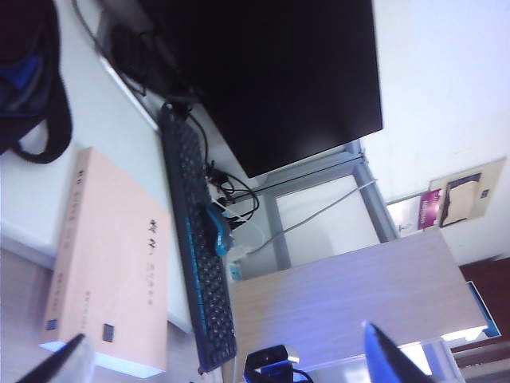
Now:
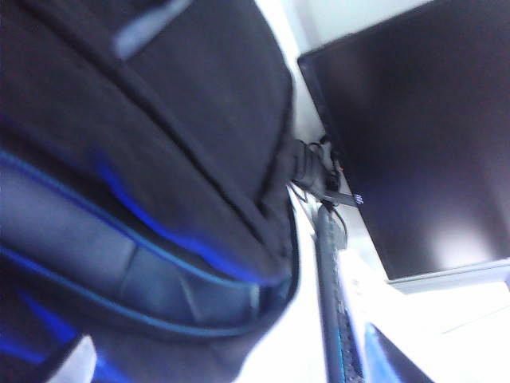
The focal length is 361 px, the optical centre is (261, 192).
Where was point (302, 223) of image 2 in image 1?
[140, 117]
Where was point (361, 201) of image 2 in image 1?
[202, 93]
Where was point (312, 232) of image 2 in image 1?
[156, 128]
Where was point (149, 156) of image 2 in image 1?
out of view
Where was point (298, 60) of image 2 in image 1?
out of view
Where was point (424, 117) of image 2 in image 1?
out of view
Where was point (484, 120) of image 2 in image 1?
out of view
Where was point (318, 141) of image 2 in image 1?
[151, 32]
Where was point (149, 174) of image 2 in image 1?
out of view
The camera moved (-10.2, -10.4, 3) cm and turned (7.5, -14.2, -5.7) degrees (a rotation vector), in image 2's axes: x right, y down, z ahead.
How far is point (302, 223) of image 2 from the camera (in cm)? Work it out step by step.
Same point in image 1: (140, 117)
Lens distortion: small
Without the rotation = (140, 117) rotated by (-7.5, 14.2, 5.7) degrees = (240, 161)
Parallax in x = 240 - 302 = -62 px
Pixels from centre = 240 - 261 = -21 px
Depth = (focal length · move right - pixels from centre · move ahead) / parallax = (361 · (-10.2) - (-21) · 3) / (-62) = (-3682.2 - (-63)) / (-62) = -3619.2 / (-62) = 58.4 cm
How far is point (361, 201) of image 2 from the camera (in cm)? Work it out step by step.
Same point in image 1: (202, 93)
Lens distortion: small
Without the rotation = (202, 93) rotated by (-7.5, 14.2, 5.7) degrees = (300, 142)
Parallax in x = 300 - 361 = -61 px
Pixels from centre = 300 - 261 = 39 px
Depth = (focal length · move right - pixels from centre · move ahead) / parallax = (361 · (-10.2) - 39 · 3) / (-61) = (-3682.2 - 117) / (-61) = -3799.2 / (-61) = 62.3 cm
